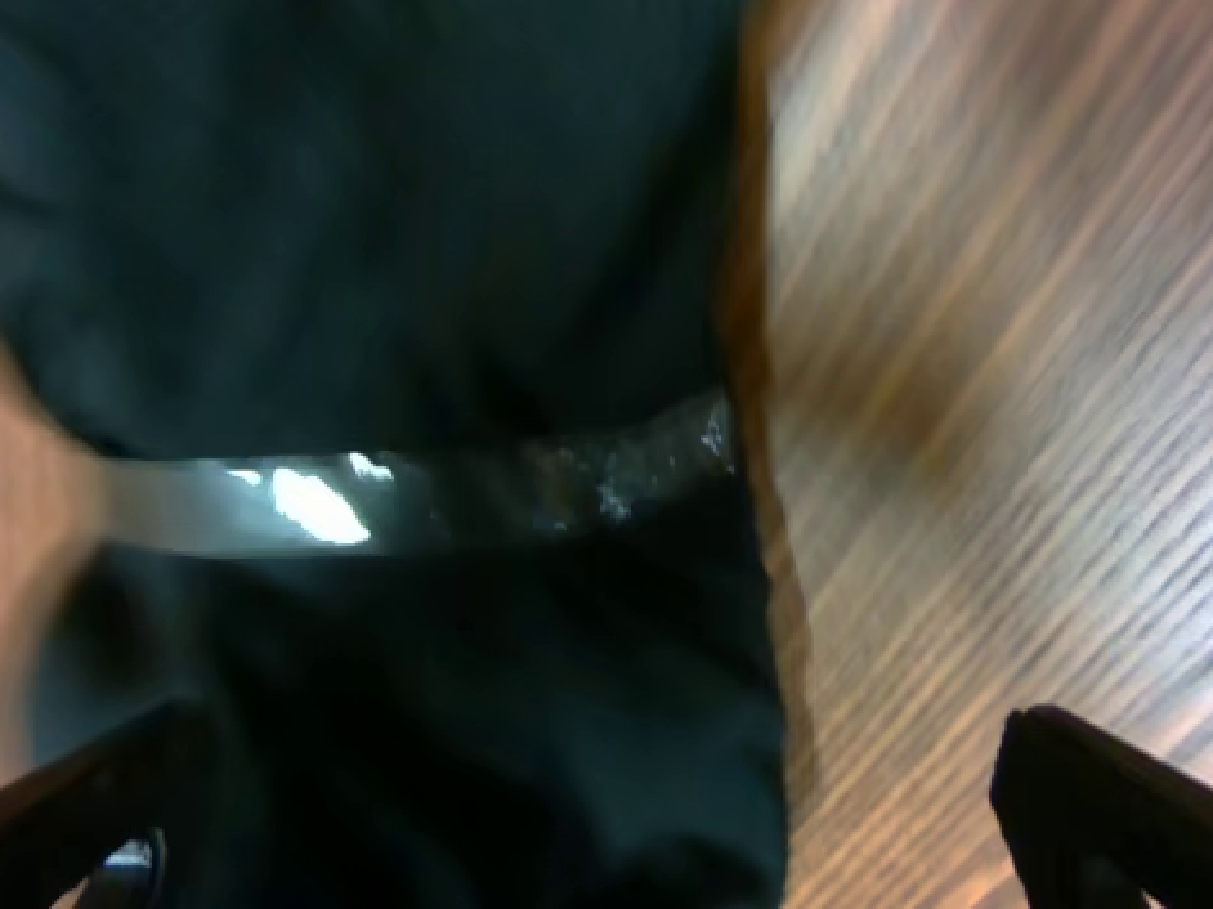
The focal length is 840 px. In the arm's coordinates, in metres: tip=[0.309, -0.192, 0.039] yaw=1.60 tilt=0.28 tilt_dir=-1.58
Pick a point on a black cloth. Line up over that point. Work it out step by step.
Black cloth: pixel (325, 209)
Where the gripper would land: (689, 546)
Offset right in the picture ≈ -0.060 m
Offset up in the picture ≈ 0.051 m
Picture right, in the arm's axes = (cos(yaw), sin(yaw)) = (cos(1.60), sin(1.60)) = (-0.029, 1.000)
Picture up, in the arm's axes = (-sin(yaw), cos(yaw)) = (-1.000, -0.029)
Move = offset right × picture right + offset up × picture up = -0.060 × (-0.029, 1.000) + 0.051 × (-1.000, -0.029) = (-0.049, -0.061) m
New position = tip + move = (0.309, -0.192) + (-0.049, -0.061) = (0.260, -0.253) m
Distance to move = √((-0.049)² + (-0.061)²) = 0.078 m
Lined up to begin with (within 0.02 m)? 0.078 ≥ 0.02, so no
